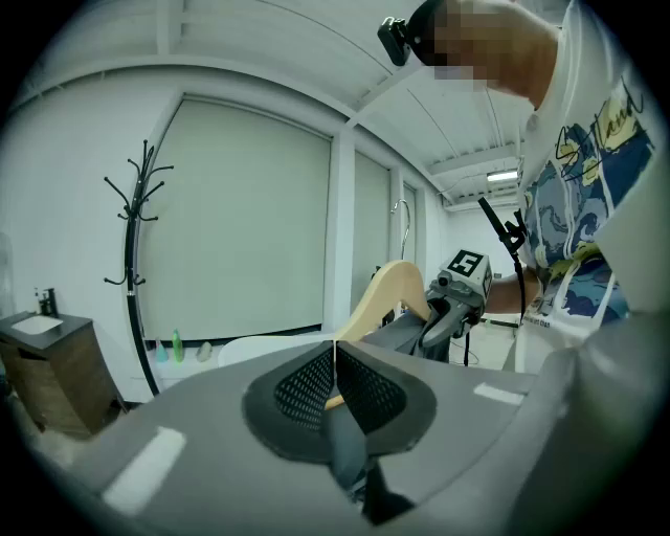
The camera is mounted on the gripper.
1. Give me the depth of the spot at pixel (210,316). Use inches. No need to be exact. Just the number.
36
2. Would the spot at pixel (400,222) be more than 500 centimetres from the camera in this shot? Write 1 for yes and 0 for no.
0
